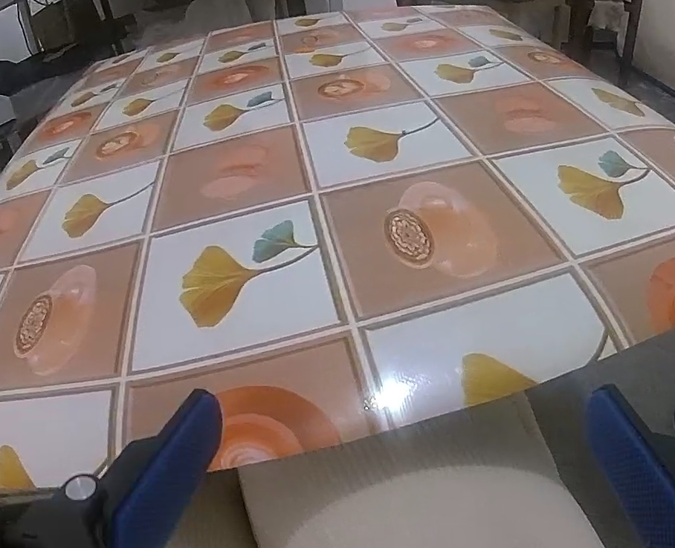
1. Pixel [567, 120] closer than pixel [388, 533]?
No.
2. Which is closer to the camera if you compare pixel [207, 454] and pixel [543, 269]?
Pixel [207, 454], I think.
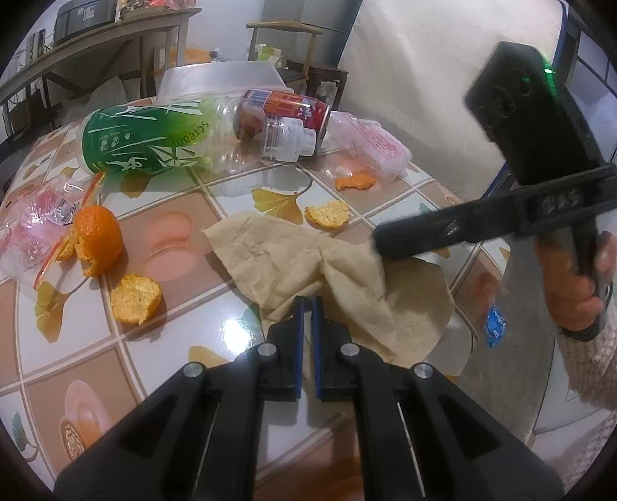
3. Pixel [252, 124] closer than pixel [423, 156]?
Yes.
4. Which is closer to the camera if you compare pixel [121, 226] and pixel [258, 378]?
Pixel [258, 378], I think.
